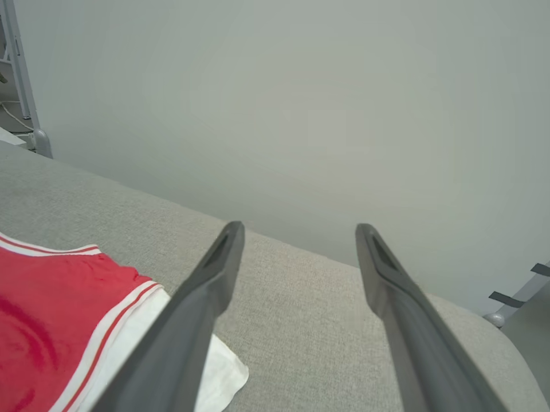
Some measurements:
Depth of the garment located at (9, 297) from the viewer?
24.8 centimetres

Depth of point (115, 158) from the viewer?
70.3 centimetres

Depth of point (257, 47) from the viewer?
46.2 centimetres

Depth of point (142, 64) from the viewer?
55.1 centimetres

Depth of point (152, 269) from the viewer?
31.3 centimetres

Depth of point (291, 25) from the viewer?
43.1 centimetres

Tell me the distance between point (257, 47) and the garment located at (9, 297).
45.4 centimetres

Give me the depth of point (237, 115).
53.4 centimetres

